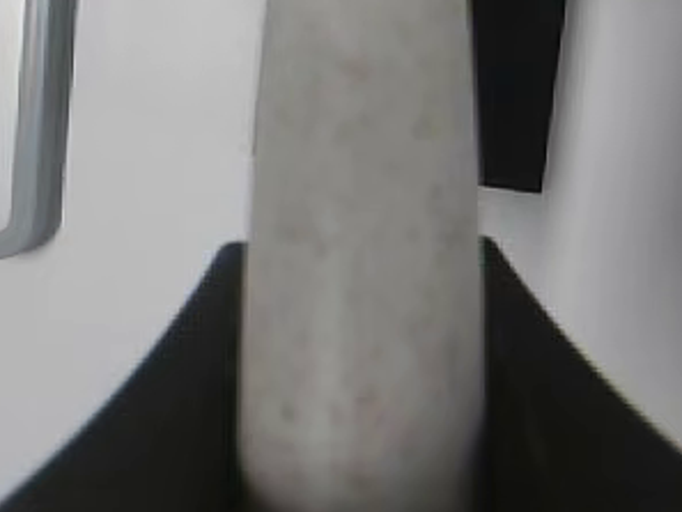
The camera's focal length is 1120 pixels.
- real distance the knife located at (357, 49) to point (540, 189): 9 in.
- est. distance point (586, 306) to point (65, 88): 6 in.
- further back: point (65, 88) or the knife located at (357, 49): Point (65, 88).
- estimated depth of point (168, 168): 12 in.
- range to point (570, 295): 12 in.
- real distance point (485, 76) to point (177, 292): 4 in.
